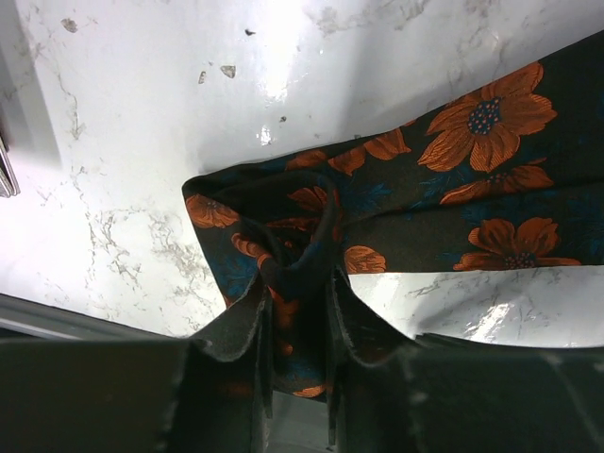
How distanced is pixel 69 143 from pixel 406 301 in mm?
185

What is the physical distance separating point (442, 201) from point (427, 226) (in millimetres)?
13

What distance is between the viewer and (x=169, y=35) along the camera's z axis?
137 millimetres

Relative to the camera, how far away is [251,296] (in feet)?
0.349

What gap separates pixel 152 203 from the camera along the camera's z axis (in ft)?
0.609

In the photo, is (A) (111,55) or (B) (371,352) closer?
(B) (371,352)

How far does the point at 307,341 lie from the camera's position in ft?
0.415

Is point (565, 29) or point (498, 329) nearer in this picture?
point (565, 29)

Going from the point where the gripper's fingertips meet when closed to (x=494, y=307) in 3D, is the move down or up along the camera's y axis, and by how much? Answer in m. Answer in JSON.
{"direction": "down", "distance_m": 0.022}

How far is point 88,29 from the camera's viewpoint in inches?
5.54

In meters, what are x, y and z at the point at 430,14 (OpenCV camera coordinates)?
(0.041, -0.070, 0.121)

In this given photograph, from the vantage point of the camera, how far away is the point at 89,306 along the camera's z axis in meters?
0.247

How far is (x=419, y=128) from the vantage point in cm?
13.9

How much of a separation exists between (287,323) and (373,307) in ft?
0.111

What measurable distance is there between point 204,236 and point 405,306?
0.367 feet

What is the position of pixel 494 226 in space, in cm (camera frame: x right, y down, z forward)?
(7.8, -0.1, 15.3)

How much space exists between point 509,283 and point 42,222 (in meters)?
0.251

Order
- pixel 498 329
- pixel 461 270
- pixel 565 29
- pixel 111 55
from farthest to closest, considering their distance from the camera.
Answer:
pixel 498 329, pixel 461 270, pixel 111 55, pixel 565 29

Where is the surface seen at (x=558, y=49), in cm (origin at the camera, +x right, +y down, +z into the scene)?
(8.3, -5.9, 12.1)

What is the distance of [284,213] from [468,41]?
95 mm

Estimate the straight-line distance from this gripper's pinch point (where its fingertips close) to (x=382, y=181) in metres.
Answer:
0.050

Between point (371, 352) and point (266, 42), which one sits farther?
point (266, 42)

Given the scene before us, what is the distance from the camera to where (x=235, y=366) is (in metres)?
0.068

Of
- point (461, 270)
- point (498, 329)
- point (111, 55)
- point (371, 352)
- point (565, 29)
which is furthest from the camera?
point (498, 329)

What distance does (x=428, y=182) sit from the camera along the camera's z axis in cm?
14.8

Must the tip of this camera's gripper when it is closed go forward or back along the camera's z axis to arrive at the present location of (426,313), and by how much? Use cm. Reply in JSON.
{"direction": "forward", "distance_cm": 5.1}

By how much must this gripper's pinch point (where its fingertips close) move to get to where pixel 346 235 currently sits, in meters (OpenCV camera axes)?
(0.020, -0.015, 0.020)
